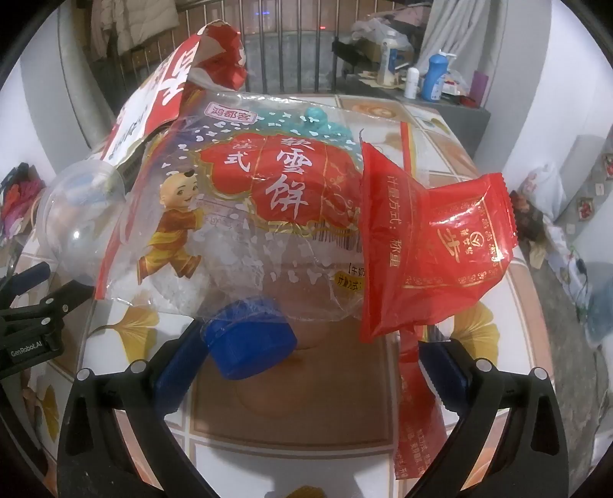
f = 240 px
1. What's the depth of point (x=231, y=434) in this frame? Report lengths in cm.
7.7 centimetres
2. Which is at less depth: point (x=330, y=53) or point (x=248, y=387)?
Point (x=248, y=387)
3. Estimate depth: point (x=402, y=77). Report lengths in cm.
56.0 centimetres
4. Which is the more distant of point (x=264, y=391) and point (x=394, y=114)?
Point (x=394, y=114)
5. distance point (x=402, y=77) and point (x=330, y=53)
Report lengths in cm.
107.3 centimetres
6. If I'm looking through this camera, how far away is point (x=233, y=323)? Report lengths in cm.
7.7 centimetres
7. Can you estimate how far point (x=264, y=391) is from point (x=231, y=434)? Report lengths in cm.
2.7 centimetres
